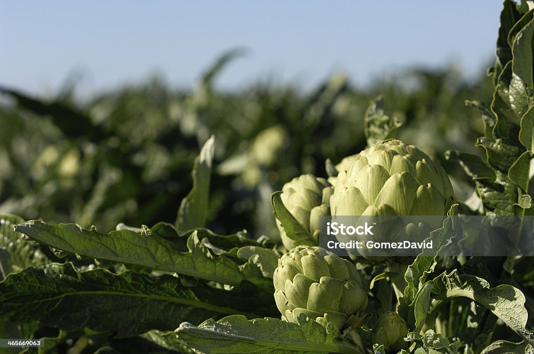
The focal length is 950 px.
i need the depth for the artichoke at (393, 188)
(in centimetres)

79.6

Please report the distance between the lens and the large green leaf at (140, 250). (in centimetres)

87.5

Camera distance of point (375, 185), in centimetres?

80.4

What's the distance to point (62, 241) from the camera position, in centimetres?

84.8

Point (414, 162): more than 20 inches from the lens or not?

Yes

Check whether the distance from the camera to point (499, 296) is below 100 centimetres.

Yes

